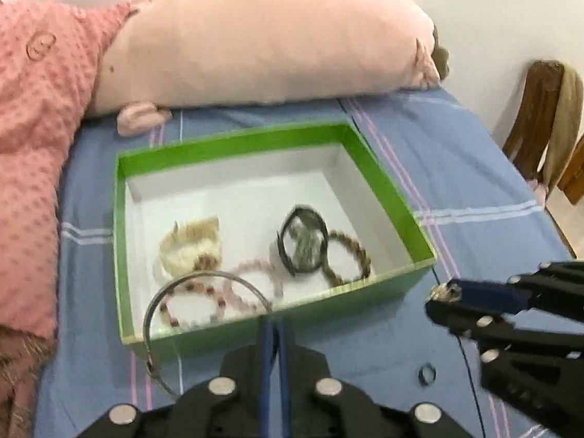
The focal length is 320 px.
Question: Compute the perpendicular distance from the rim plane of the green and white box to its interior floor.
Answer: Around 0.070m.

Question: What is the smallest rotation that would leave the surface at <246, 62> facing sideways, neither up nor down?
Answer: Around 28 deg.

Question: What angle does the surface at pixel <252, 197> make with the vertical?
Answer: Around 88 deg.

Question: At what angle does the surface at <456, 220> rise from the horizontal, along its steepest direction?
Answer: Around 0 deg.

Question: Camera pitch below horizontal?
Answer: Around 52 deg.

